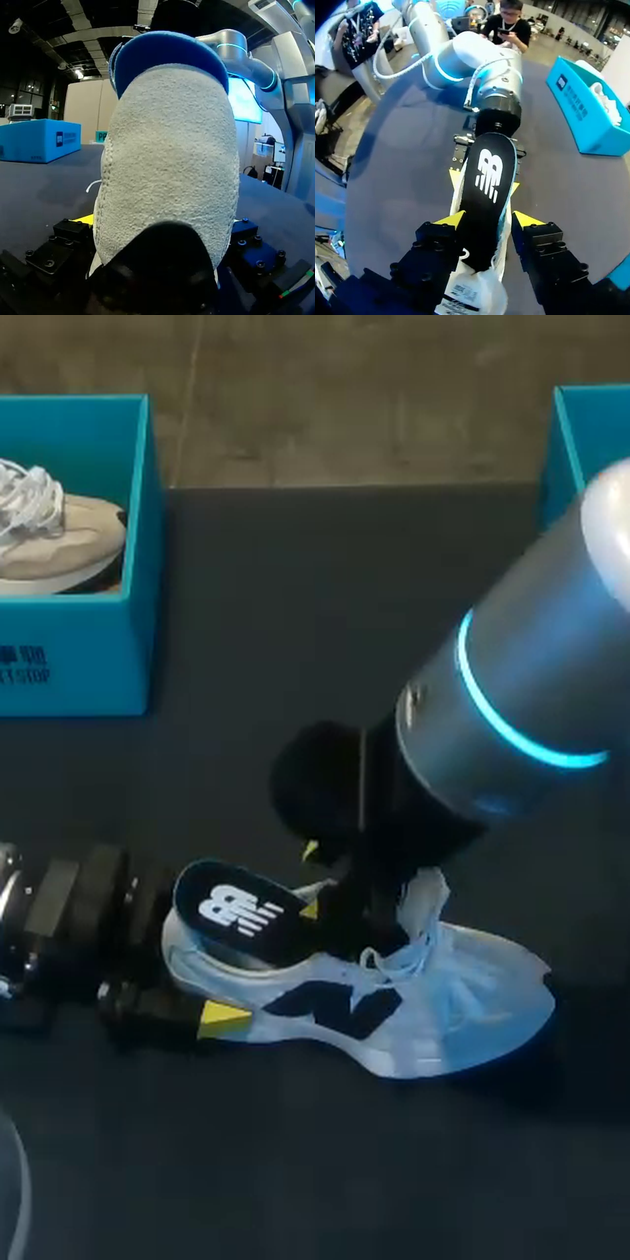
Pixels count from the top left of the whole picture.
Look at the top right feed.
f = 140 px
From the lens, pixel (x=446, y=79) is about 29 centimeters away.
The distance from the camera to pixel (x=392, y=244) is 20 centimeters.
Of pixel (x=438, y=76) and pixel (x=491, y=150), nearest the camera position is pixel (x=491, y=150).
